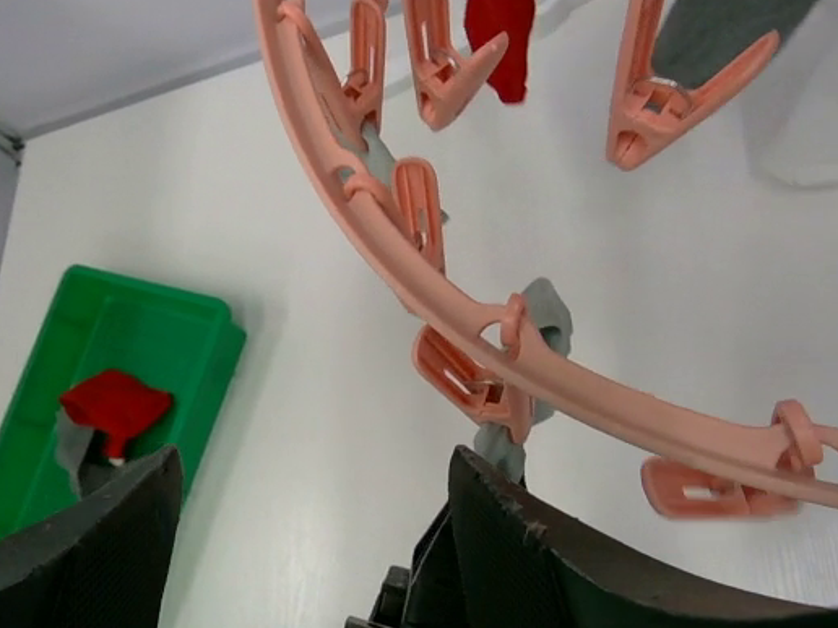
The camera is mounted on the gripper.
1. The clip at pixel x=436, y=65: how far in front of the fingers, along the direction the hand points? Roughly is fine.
0.14 meters
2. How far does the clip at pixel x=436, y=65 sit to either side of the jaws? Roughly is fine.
right: 0.04 meters
